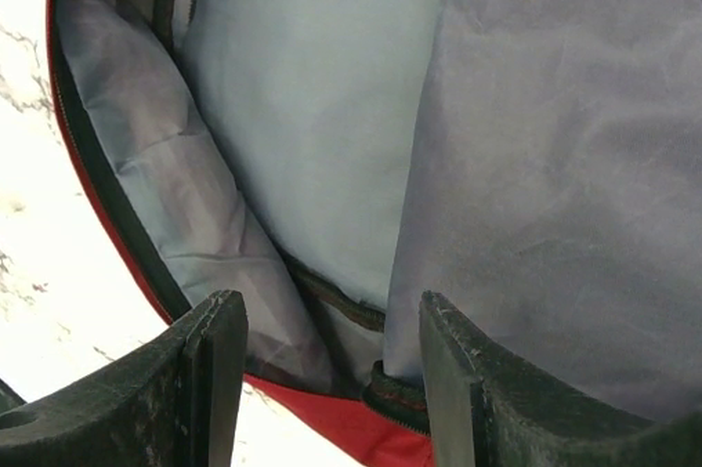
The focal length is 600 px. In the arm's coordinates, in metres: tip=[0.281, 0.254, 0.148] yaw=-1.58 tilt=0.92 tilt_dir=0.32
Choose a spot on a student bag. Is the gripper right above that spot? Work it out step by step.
Student bag: at (647, 127)
Where the gripper would land: (417, 275)
Gap right in the picture: about 0.074 m
Gap up in the picture: about 0.047 m
Picture right, in the arm's axes = (cos(yaw), sin(yaw)) = (cos(-1.58), sin(-1.58)) = (-0.009, -1.000)
Picture up, in the arm's axes = (-sin(yaw), cos(yaw)) = (1.000, -0.009)
Move = gap right * picture right + gap up * picture up = 0.074 * (-0.009, -1.000) + 0.047 * (1.000, -0.009) = (0.046, -0.074) m
Target = tip + move = (0.281, 0.254) + (0.046, -0.074) = (0.327, 0.180) m
Length of the move = sqrt(0.046^2 + (-0.074)^2) = 0.087 m
Lined up (within 0.02 m)? 0.087 >= 0.02, so no
